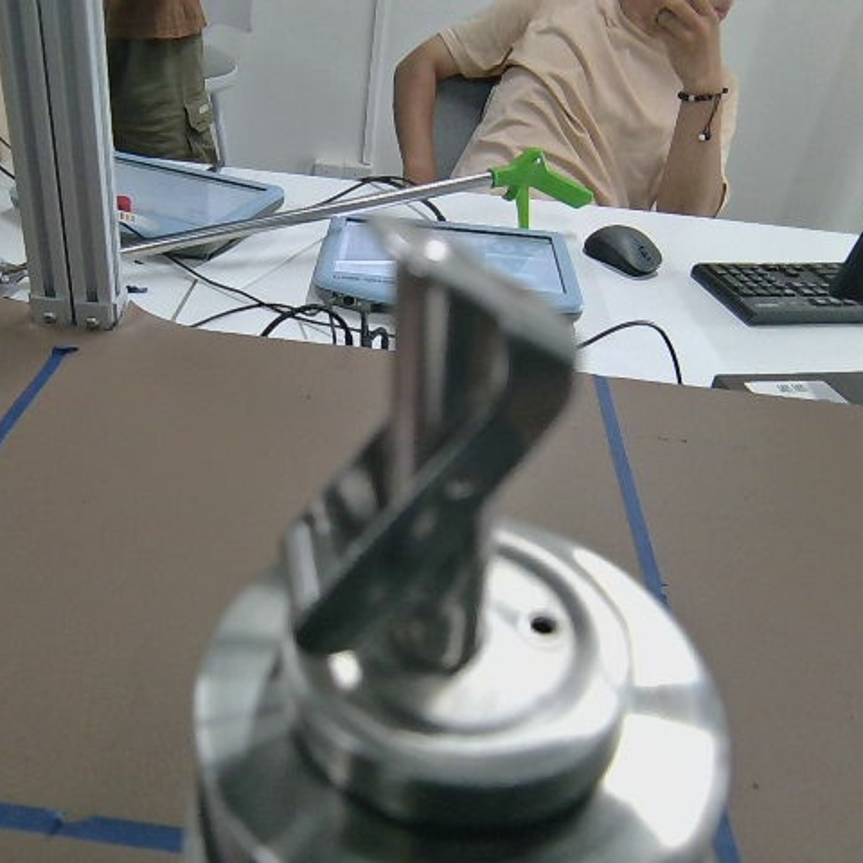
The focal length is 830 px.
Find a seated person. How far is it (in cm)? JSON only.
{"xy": [576, 81], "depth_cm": 145.5}
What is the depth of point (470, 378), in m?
0.13
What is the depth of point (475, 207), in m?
1.16
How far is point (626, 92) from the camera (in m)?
1.45
